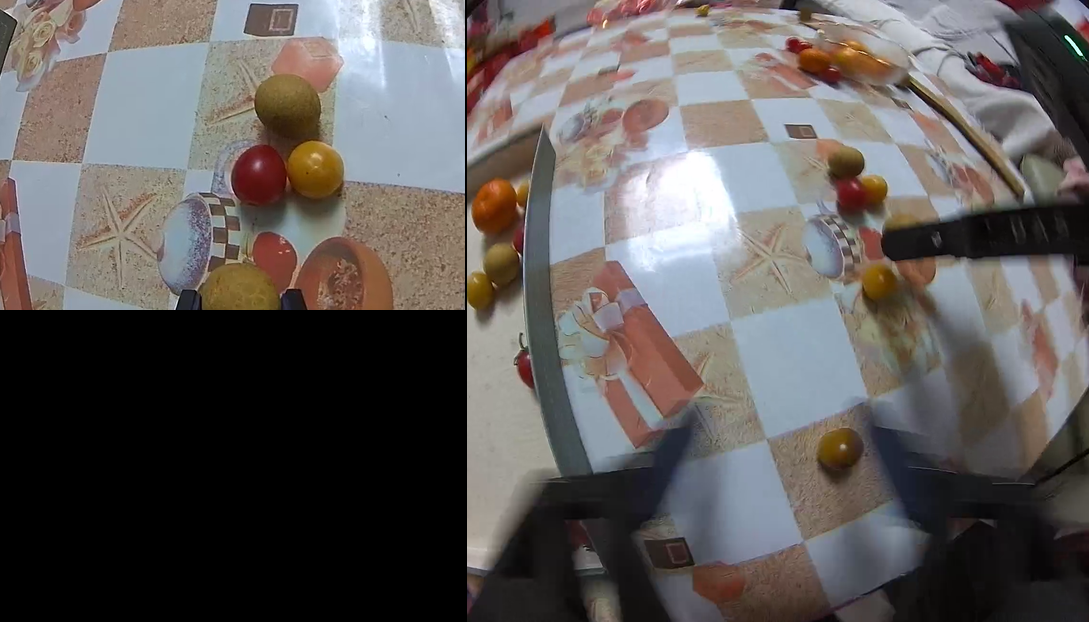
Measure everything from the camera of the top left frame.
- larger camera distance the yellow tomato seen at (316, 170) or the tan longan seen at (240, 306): the yellow tomato
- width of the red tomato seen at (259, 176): 2.2 cm
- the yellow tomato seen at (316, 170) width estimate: 2.1 cm
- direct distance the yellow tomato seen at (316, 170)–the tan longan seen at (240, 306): 5.7 cm
